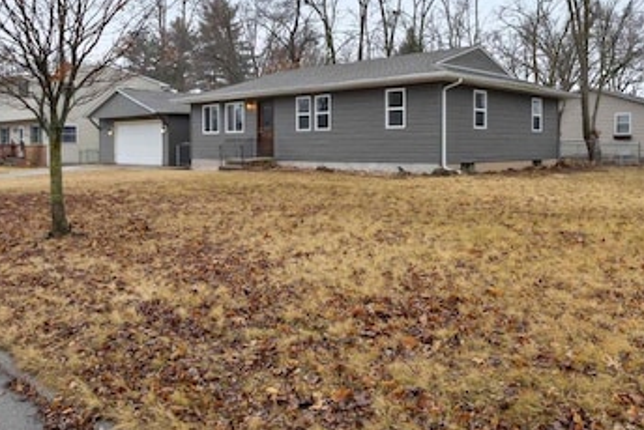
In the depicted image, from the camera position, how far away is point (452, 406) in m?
3.18

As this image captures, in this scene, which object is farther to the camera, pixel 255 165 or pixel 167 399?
pixel 255 165

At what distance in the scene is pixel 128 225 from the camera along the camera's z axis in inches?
359

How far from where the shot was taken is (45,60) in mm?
7812

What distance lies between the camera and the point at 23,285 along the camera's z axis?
612cm

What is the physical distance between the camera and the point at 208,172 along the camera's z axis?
19.6m

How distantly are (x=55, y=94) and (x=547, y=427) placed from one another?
7900 mm

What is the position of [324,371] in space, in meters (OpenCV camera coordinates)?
(0.04, 0.98, 3.73)

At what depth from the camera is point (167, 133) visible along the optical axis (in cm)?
2658

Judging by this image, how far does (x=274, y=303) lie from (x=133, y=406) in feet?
5.83

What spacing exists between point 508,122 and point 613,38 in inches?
475

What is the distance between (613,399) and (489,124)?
15113 millimetres

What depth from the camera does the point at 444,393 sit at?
3327 mm

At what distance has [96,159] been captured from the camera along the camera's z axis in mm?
33259

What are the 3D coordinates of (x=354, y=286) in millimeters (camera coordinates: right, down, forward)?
(335, 667, 5443)

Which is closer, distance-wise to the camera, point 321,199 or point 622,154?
point 321,199

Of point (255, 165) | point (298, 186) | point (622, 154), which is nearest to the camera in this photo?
point (298, 186)

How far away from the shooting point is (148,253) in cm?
719

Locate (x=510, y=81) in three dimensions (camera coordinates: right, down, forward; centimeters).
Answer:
(625, -443, 1749)

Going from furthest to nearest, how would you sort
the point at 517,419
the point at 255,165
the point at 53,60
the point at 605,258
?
the point at 255,165 → the point at 53,60 → the point at 605,258 → the point at 517,419

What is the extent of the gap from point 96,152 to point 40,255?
2803 centimetres

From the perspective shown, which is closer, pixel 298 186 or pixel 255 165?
pixel 298 186

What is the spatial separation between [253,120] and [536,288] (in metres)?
17.2
